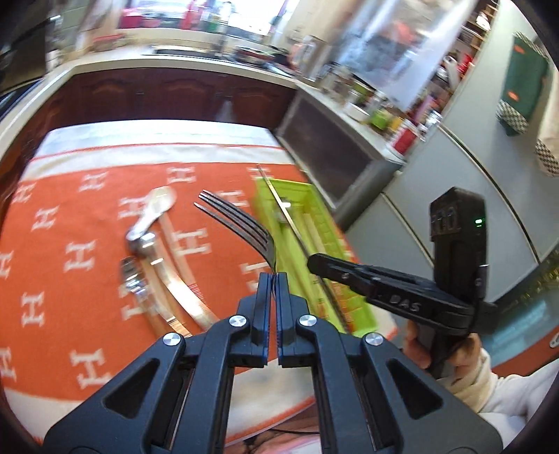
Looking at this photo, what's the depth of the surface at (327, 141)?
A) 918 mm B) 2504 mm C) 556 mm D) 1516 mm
A
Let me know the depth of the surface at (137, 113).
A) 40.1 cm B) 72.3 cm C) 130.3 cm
B
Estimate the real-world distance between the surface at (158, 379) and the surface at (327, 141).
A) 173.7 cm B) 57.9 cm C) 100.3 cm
C
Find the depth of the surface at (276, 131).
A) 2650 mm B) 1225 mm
B
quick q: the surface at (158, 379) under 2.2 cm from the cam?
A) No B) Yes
A
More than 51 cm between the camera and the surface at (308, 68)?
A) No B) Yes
B
